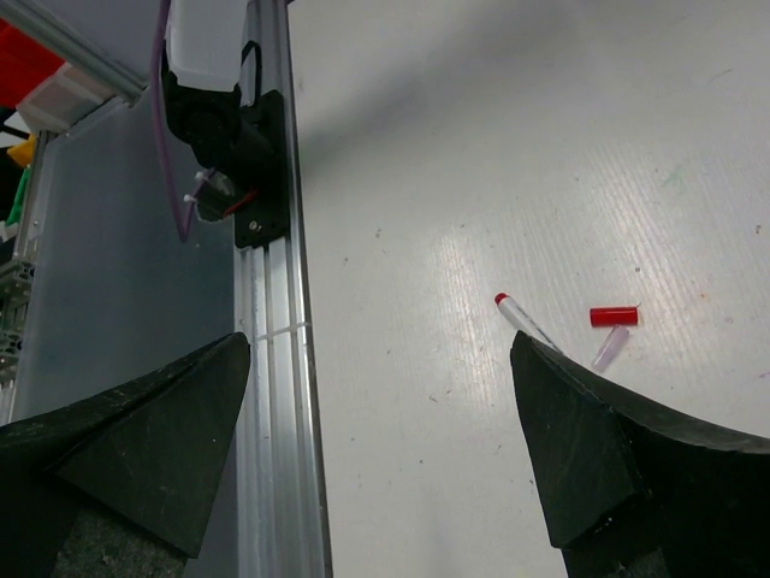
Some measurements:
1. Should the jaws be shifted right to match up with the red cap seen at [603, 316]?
yes
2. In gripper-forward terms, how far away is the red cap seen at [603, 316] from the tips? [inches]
roughly 4.6 in
